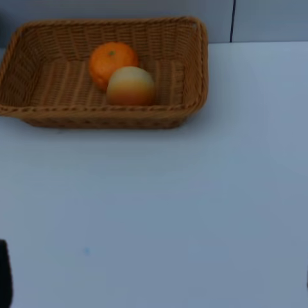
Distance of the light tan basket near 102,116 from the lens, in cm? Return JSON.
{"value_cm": 49.7}
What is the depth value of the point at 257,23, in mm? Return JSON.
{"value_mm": 616}
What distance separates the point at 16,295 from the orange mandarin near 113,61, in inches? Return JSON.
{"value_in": 12.8}
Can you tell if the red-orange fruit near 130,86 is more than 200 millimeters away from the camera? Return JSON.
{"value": true}
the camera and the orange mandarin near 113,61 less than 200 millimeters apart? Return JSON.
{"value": false}
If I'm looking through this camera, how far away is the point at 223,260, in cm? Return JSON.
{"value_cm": 43.6}
